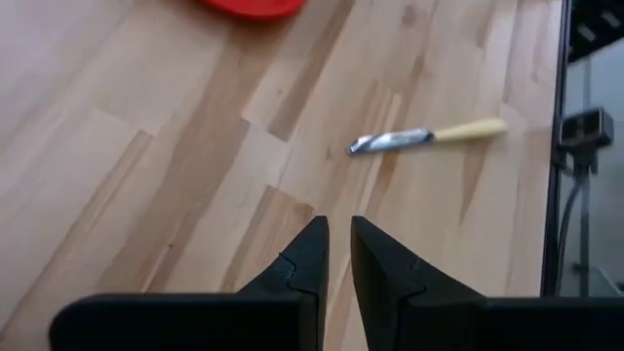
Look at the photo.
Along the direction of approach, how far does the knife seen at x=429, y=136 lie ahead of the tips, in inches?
8.8 inches
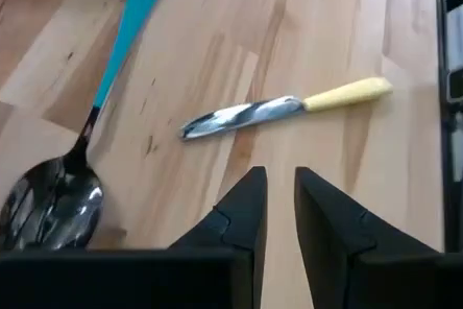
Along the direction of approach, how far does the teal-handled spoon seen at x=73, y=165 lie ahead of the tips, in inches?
2.2 inches
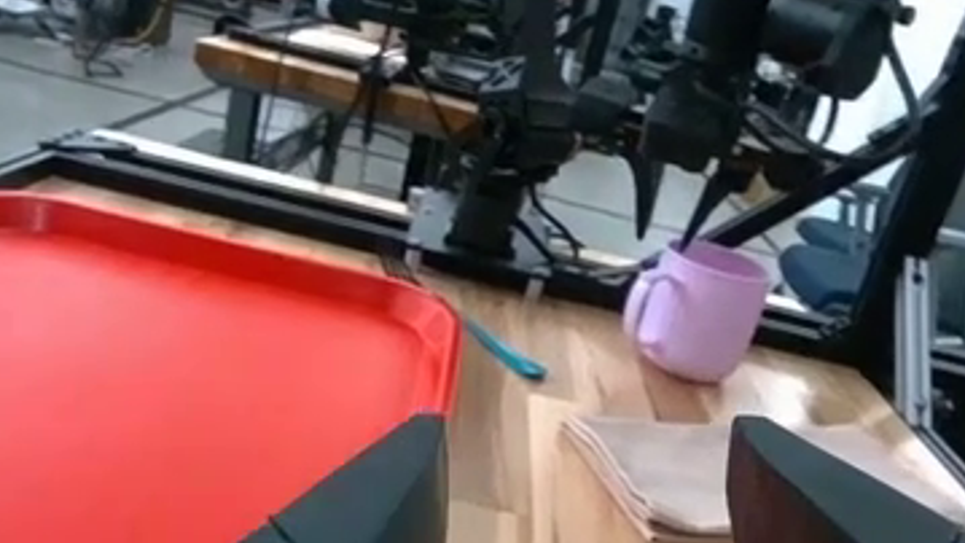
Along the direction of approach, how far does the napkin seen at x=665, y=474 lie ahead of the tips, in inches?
13.5 inches
